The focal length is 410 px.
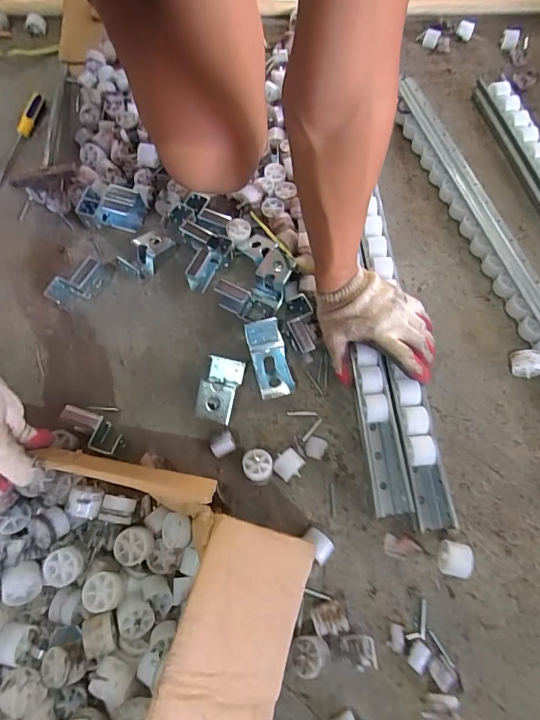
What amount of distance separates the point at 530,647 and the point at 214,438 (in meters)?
0.407

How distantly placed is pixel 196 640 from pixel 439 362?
16.94 inches

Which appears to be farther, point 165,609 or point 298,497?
point 298,497

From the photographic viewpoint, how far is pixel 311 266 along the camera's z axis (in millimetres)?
586

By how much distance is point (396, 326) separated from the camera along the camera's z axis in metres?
0.506

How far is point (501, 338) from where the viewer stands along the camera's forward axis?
0.576 m

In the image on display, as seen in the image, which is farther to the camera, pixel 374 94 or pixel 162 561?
pixel 162 561

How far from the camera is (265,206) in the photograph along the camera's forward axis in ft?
2.090

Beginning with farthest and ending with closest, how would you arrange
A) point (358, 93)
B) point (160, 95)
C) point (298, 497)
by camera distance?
1. point (298, 497)
2. point (160, 95)
3. point (358, 93)

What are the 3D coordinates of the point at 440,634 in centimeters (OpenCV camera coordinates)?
(18.3, 29.6, 44.2)

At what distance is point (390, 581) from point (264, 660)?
0.162 meters

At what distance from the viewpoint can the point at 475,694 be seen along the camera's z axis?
42.2 centimetres

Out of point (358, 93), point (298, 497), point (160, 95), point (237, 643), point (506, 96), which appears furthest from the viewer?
point (506, 96)

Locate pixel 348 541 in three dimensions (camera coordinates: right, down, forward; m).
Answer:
(0.092, 0.212, 0.479)

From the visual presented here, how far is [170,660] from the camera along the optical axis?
33.4 centimetres

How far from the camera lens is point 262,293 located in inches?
23.66

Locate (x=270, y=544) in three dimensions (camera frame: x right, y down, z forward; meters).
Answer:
(0.001, 0.178, 0.396)

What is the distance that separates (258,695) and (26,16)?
45.85 inches

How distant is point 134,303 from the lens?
1.964 ft

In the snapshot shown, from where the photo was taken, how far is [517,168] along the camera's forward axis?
2.257ft

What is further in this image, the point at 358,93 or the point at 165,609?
the point at 165,609

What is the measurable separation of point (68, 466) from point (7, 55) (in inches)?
32.48

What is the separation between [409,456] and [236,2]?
0.524 meters
